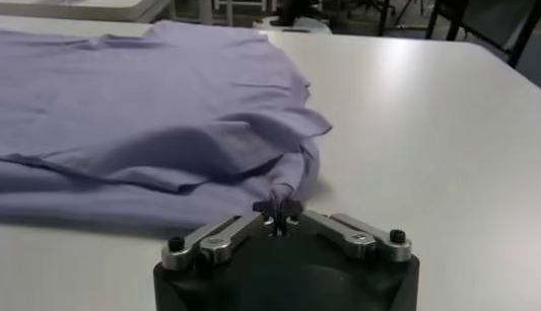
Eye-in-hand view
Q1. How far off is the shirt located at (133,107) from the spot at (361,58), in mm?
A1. roughly 311 millimeters

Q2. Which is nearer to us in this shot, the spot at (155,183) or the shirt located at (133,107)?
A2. the spot at (155,183)

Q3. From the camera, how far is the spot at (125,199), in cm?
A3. roughly 23.6 centimeters

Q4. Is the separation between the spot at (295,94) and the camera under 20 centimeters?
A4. no

